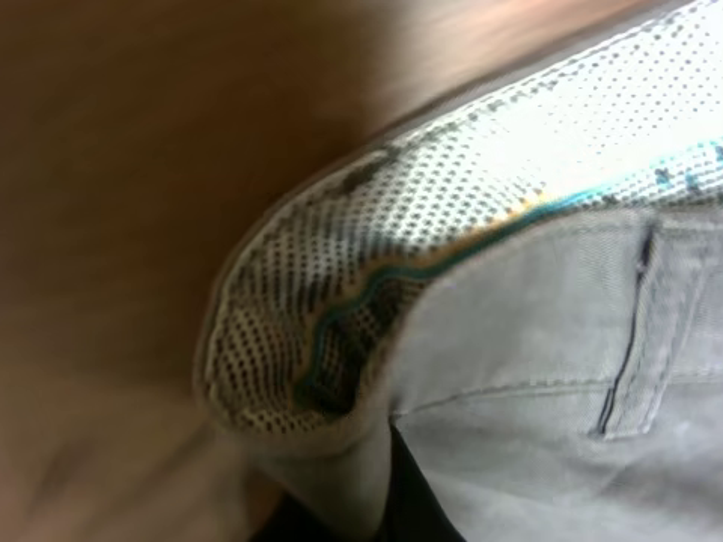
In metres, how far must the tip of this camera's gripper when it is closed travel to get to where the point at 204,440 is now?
0.033

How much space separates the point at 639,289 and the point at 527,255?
2.8cm

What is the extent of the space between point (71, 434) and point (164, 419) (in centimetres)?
1.9

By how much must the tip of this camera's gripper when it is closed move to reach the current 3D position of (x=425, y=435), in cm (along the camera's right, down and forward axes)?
(1.5, 0.2, 1.0)

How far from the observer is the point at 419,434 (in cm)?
10.5

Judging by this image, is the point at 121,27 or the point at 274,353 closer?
the point at 121,27

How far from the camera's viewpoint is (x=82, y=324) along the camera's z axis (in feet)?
0.288

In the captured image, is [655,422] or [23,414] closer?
[23,414]

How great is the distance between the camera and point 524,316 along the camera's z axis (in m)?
0.098

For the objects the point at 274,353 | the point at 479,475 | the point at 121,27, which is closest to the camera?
the point at 121,27

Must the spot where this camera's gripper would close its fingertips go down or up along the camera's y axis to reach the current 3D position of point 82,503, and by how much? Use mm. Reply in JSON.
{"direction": "down", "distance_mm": 18}

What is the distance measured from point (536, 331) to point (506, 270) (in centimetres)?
1.7

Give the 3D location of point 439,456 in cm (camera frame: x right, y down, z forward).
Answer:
(1.7, 4.1, 10.9)

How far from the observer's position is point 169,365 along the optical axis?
9.3 centimetres

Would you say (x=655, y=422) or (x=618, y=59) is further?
(x=655, y=422)

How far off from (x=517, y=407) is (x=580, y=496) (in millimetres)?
37

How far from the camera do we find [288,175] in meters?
0.083

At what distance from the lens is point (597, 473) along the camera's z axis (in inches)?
4.68

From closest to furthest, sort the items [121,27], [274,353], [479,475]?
[121,27], [274,353], [479,475]

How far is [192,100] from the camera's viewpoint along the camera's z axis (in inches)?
2.90

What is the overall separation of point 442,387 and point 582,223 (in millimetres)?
42

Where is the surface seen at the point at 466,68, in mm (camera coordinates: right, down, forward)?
(17, -33, 80)

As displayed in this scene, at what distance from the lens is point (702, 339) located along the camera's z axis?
0.107 m

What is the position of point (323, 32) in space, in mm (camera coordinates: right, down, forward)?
(-6, -35, 72)

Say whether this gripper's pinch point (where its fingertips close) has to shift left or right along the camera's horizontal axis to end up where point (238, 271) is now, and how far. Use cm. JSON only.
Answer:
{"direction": "left", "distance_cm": 2.0}

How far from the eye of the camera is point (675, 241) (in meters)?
0.097

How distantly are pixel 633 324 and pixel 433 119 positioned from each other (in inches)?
2.47
